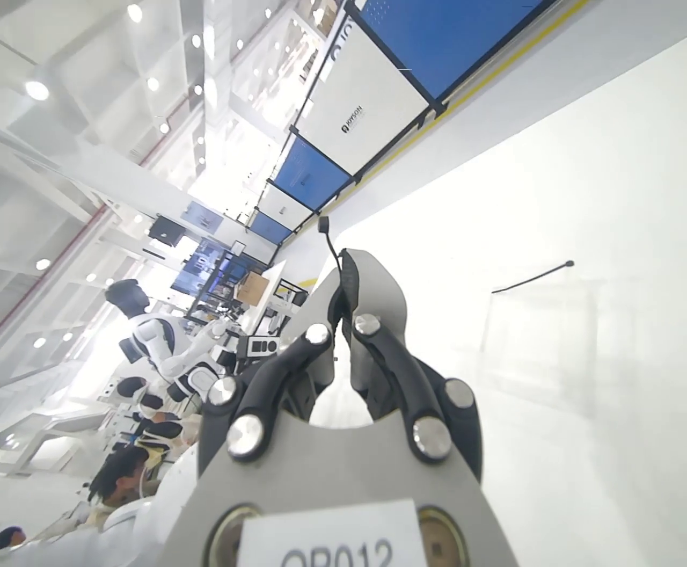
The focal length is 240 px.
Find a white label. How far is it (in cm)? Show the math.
Pixel: (380, 534)
Edges: (242, 533), (419, 533)
Size in pixels = 419 - 242 = 177 px
Physical size: about 3.3 cm
Depth = focal length * physical size / size in pixels = 240 * 3.3 / 177 = 4.5 cm
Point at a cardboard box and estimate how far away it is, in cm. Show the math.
Pixel: (251, 288)
Edges: (243, 302), (258, 274)
Size in pixels = sqrt((258 - 243)^2 + (302 - 274)^2) = 32 px
Physical size: about 22.7 cm
Depth = focal length * physical size / size in pixels = 240 * 22.7 / 32 = 170.2 cm
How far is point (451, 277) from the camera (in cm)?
36.2
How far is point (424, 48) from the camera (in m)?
1.816
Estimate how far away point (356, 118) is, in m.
2.503
